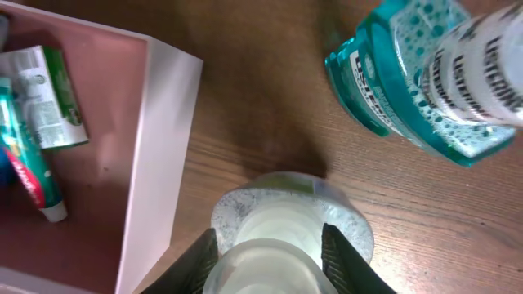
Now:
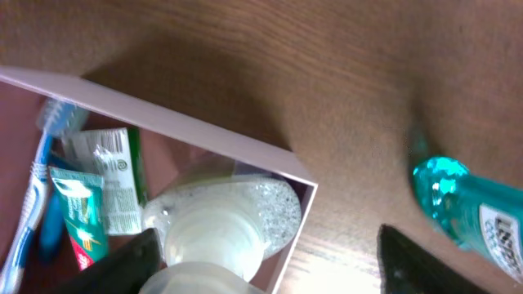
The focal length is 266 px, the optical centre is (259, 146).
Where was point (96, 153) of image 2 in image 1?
[18, 72]
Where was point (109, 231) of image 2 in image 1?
[42, 144]
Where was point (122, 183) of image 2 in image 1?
[43, 96]
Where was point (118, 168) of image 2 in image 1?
[38, 82]
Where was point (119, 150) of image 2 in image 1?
[35, 66]
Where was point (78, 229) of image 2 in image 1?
[3, 134]
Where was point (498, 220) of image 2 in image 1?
[354, 59]
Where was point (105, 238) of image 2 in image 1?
[35, 147]
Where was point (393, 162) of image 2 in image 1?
[306, 58]
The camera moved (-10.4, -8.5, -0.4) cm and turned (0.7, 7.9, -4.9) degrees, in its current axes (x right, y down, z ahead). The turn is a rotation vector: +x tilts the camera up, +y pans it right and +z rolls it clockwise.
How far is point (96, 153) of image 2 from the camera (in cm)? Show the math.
Match in image 1: (18, 72)
Lens distortion: small
Corrected for the turn = (18, 72) rotated by (-0.7, -7.9, 4.9) degrees = (-49, 40)
Disparity in x = -49 − 96 = -145 px
Pixels from centre = -49 − 259 = -308 px
Depth = (focal length × move right − pixels from centre × move ahead) / disparity = (266 × (-10.4) − (-308) × (-0.4)) / (-145) = (-2766.4 − 123.2) / (-145) = -2889.6 / (-145) = 19.9 cm
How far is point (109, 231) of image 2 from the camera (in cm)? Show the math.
Match in image 1: (42, 144)
Lens distortion: small
Corrected for the turn = (42, 144) rotated by (-0.7, -7.9, 4.9) degrees = (-26, 124)
Disparity in x = -26 − 109 = -135 px
Pixels from centre = -26 − 259 = -285 px
Depth = (focal length × move right − pixels from centre × move ahead) / disparity = (266 × (-10.4) − (-285) × (-0.4)) / (-135) = (-2766.4 − 114) / (-135) = -2880.4 / (-135) = 21.3 cm
